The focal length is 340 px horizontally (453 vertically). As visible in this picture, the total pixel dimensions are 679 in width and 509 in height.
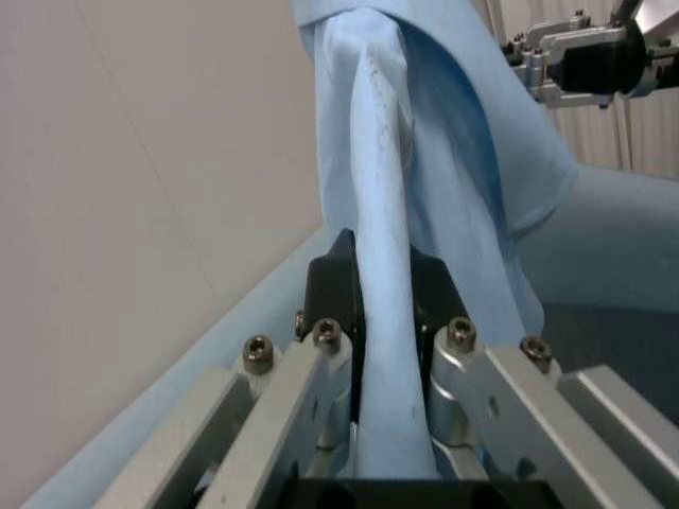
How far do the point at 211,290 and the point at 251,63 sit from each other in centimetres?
36.4

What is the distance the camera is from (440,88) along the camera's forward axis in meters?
0.165

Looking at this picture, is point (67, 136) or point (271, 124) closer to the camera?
point (67, 136)

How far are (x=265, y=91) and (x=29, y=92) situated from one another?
39.2cm

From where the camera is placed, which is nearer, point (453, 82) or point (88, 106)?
point (453, 82)

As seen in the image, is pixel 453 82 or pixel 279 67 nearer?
pixel 453 82

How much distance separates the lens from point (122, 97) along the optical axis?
0.592 meters

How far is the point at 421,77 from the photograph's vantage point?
0.532 ft

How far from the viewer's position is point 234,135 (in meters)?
0.705

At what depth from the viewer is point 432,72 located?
16.4 centimetres

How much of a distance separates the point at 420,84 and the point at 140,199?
1.957ft

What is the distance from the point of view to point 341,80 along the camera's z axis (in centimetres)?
14.9

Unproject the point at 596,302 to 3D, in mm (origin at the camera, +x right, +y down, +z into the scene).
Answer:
(476, 65, 620)

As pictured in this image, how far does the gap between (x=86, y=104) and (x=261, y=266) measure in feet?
1.217

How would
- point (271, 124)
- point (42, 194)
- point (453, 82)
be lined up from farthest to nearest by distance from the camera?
point (271, 124) > point (42, 194) > point (453, 82)

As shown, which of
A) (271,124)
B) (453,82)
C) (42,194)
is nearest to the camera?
(453,82)

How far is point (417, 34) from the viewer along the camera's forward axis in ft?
0.513

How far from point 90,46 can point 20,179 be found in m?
0.197

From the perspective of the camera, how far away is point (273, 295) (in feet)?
2.073

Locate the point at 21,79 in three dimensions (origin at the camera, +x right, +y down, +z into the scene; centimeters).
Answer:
(-46.8, -19.7, 50.7)

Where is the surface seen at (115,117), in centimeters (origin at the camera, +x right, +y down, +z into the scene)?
(-38.1, -17.9, 58.6)

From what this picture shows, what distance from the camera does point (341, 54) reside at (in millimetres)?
146

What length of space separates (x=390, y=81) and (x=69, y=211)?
0.602 meters
